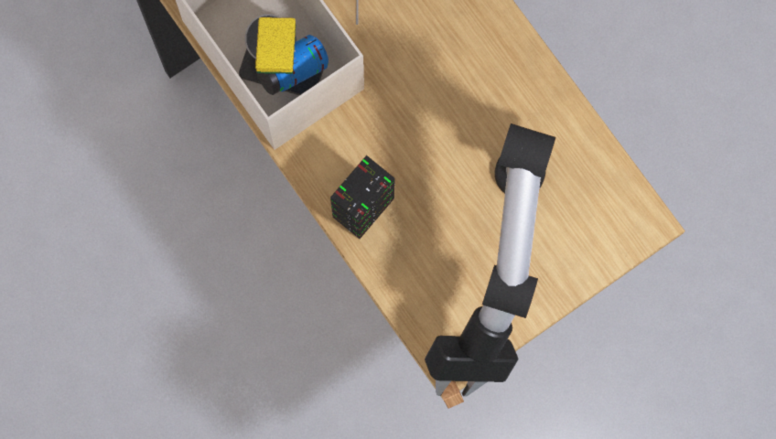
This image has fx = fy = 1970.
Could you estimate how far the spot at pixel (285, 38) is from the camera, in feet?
11.3 feet
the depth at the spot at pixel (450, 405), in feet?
11.1 feet
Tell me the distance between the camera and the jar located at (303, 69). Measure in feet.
11.4 feet
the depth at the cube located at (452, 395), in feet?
11.0 feet
